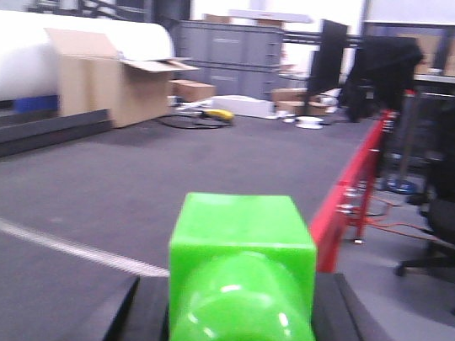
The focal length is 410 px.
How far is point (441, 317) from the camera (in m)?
2.037
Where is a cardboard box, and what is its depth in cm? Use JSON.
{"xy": [113, 84], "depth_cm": 158.8}
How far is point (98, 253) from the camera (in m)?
0.729
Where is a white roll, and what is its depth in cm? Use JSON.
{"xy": [19, 59], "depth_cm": 167.6}
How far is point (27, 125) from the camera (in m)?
1.237
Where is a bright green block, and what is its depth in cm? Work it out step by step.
Position in the image: (243, 279)
Edges: (168, 298), (313, 298)
Apparent size = 313 - 168 = 145 px
Real size ≈ 3.3 cm
Distance = focal length * real size / apparent size = 410 * 3.3 / 145 = 9.3 cm
